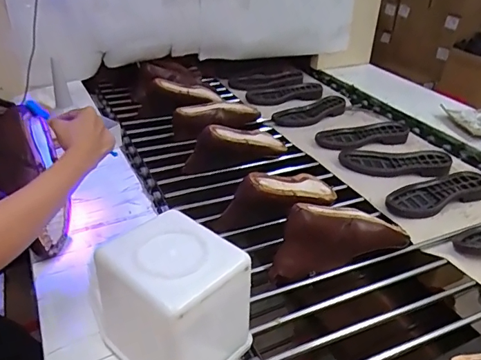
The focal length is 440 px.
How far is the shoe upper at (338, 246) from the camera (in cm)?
79.3
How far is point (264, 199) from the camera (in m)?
0.837
